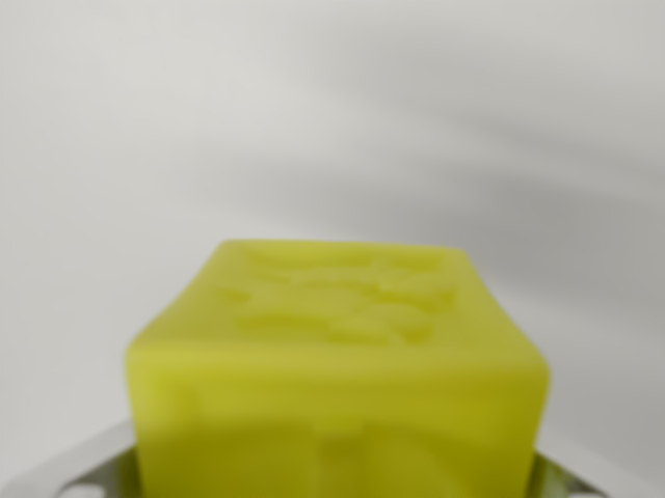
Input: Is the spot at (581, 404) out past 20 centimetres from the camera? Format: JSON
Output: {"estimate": true}
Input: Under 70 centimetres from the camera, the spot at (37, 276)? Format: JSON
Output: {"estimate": true}
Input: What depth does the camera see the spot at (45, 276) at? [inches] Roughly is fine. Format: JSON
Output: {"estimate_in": 15}
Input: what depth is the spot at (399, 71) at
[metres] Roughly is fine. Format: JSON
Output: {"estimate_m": 0.33}
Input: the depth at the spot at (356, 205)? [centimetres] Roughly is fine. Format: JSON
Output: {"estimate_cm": 35}
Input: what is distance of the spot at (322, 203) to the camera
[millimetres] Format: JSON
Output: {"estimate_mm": 355}
